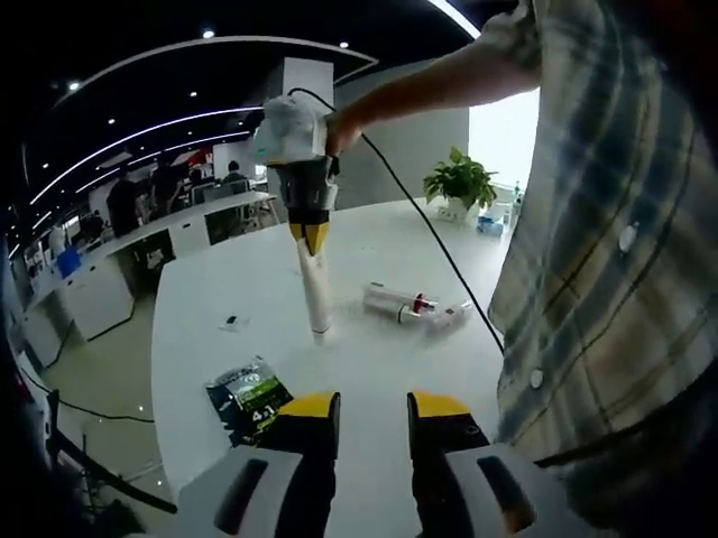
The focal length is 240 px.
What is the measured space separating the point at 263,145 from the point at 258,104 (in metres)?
5.179

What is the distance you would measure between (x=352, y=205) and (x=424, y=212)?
8.767 feet

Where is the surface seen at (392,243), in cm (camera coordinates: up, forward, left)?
(14.2, 83.0, -7.9)

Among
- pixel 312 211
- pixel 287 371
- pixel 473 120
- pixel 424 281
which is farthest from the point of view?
pixel 473 120

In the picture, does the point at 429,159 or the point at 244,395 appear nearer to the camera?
the point at 244,395

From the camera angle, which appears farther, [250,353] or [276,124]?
[250,353]

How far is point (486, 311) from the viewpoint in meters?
0.474

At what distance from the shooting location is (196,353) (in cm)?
35.6

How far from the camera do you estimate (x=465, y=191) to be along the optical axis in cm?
101.8

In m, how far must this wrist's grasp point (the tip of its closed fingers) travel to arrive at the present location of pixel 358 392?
0.218

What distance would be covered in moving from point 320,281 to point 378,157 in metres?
3.216

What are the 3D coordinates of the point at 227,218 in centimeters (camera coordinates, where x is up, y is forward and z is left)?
(95.4, 289.1, 206.4)

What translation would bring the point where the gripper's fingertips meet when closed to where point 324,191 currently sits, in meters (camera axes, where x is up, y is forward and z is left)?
(0.160, 0.136, 0.050)

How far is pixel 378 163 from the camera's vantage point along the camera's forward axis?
3.049 metres

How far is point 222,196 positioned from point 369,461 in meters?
3.541

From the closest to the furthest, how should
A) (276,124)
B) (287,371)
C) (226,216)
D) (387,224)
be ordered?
(276,124) < (287,371) < (387,224) < (226,216)

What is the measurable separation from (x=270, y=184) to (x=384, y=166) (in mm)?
1561

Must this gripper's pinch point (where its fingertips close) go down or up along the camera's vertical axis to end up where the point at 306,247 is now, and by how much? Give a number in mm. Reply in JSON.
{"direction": "up", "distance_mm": 99}

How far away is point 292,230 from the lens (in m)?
0.300

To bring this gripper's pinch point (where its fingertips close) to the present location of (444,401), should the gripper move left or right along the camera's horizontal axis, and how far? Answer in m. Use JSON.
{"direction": "right", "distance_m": 0.035}

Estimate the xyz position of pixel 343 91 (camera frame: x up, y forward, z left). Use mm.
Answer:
(3162, 2924, 426)

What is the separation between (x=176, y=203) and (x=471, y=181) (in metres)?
3.624

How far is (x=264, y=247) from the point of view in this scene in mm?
835

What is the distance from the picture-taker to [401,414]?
0.923 feet

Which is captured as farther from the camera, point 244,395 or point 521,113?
point 521,113

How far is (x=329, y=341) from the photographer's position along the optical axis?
409 mm

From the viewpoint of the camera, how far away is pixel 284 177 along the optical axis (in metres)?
0.268
